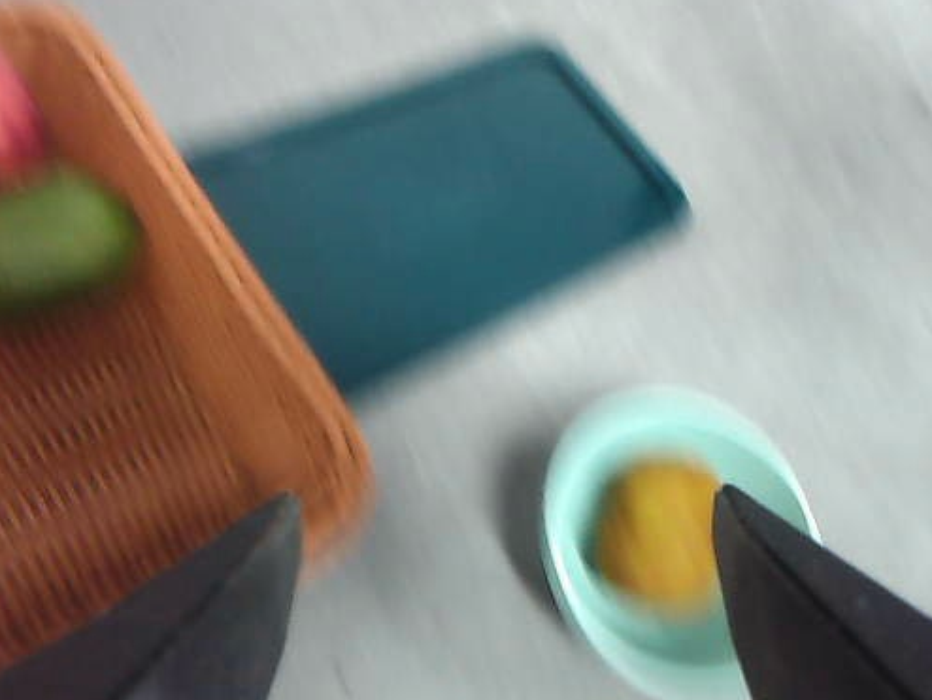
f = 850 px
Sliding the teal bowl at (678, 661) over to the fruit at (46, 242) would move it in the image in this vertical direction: up.
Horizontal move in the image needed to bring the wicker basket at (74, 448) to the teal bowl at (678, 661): right.
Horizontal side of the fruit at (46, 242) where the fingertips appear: right
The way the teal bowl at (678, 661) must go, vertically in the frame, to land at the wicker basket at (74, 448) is up.
